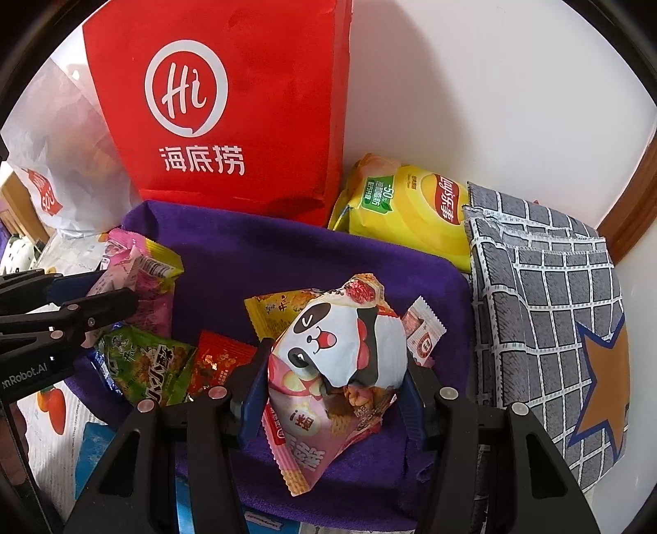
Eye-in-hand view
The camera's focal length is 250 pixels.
**Question:** I'd like the distance from the camera to the green snack packet @ (144, 366).
**Answer:** ~12.1 cm

**Question:** Find the distance between the panda packet @ (341, 353) and the camera.
**Answer:** ~8.1 cm

**Question:** In this picture, how far from the camera is the surface at (150, 233)?
**Answer:** ~21.8 cm

**Question:** Give the depth of the surface at (530, 190) relative to the camera.
**Answer:** ~24.5 cm

